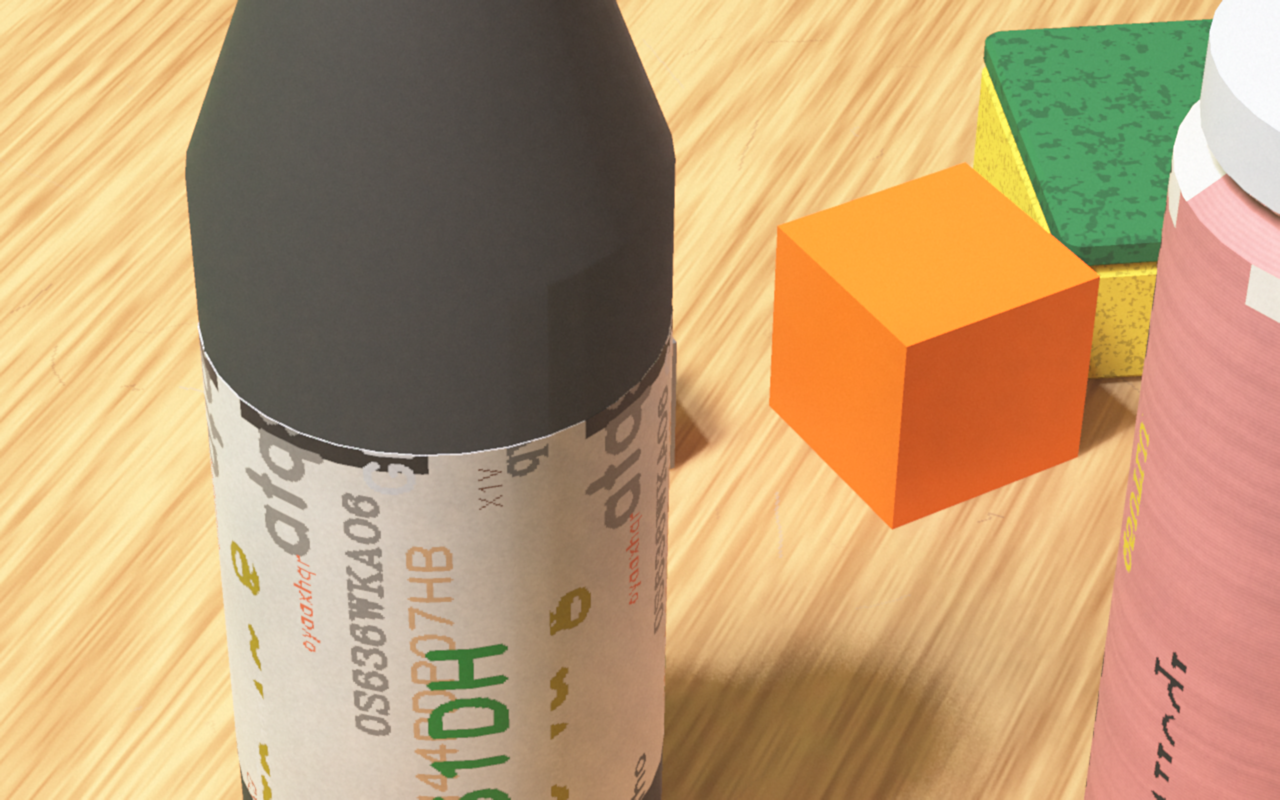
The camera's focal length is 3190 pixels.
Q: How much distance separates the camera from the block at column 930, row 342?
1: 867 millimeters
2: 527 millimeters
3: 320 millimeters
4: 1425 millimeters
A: 2
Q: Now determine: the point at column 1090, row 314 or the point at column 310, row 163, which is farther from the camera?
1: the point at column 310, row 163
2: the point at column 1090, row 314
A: 2
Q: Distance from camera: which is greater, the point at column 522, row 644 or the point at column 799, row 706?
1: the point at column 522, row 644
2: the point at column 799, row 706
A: 2
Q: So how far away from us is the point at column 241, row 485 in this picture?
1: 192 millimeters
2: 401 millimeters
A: 2
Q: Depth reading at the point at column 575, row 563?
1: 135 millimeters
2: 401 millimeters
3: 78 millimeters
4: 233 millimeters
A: 2
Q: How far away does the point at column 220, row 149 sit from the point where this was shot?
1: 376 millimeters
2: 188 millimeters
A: 1
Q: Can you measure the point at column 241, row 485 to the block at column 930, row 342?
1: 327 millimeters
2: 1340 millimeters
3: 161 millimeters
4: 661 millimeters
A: 3
